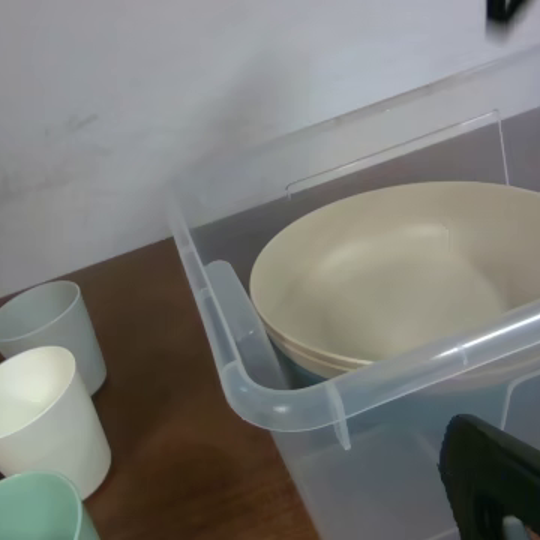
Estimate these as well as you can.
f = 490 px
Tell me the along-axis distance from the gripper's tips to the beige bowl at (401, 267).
26.6cm.
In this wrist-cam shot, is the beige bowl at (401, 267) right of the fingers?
Yes.
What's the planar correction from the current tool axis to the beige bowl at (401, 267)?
14.3cm to the right, then 9.0cm down.
